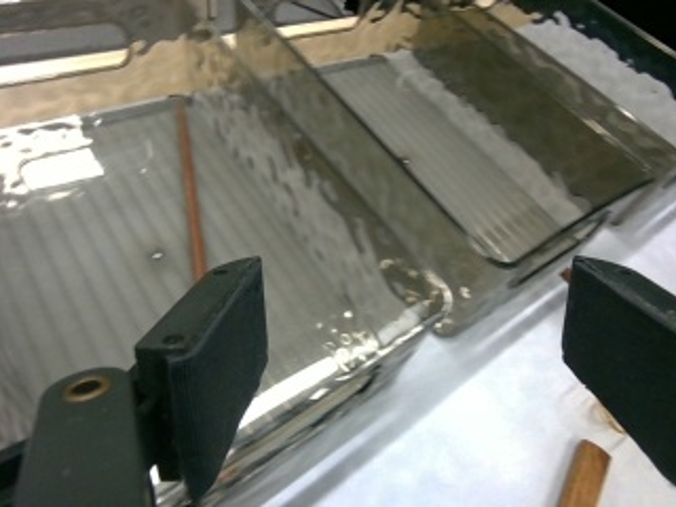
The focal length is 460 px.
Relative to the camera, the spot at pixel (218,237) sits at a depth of 0.274m.
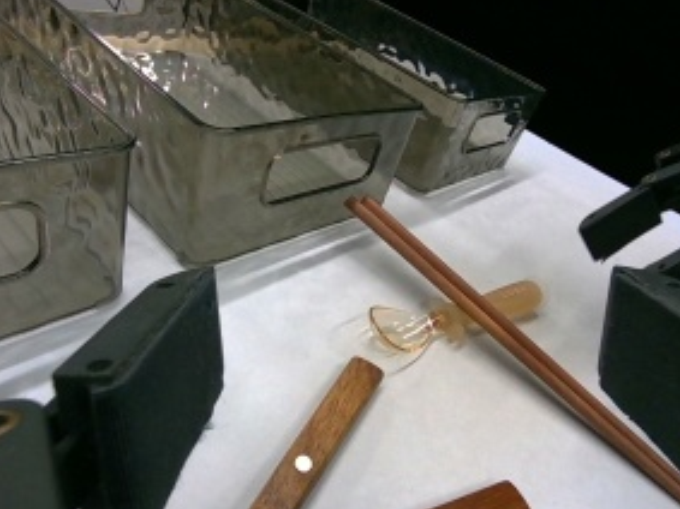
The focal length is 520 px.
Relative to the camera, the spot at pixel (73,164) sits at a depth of 0.173m.
